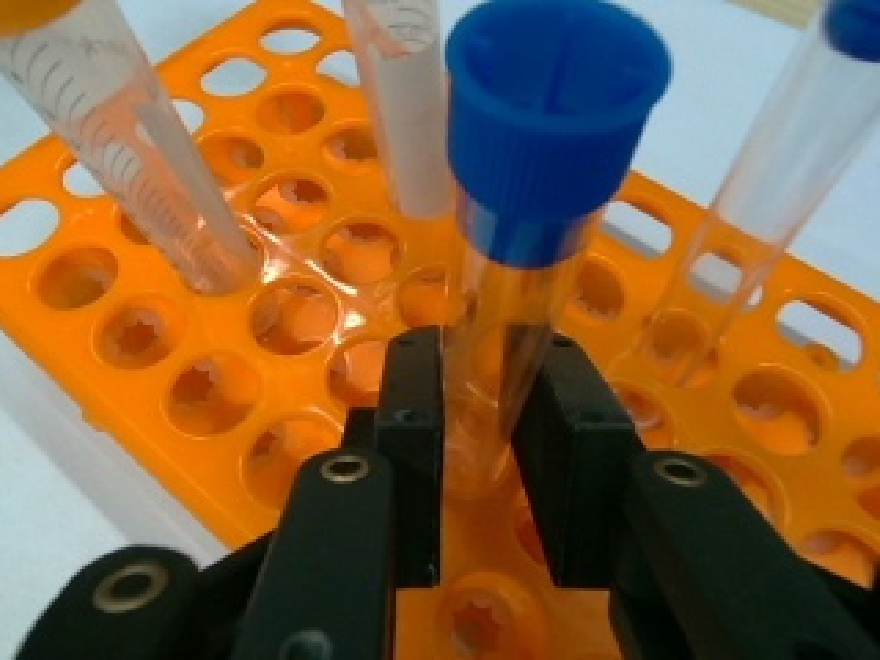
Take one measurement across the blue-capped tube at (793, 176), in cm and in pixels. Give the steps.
Actual size ≈ 1.4 cm
Edge pixels: (746, 142), (822, 197)
Size in pixels = √((822 − 746)² + (197 − 142)²) = 94 px
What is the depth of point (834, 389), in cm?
11.9
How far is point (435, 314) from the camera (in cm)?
13.0
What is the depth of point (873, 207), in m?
0.203
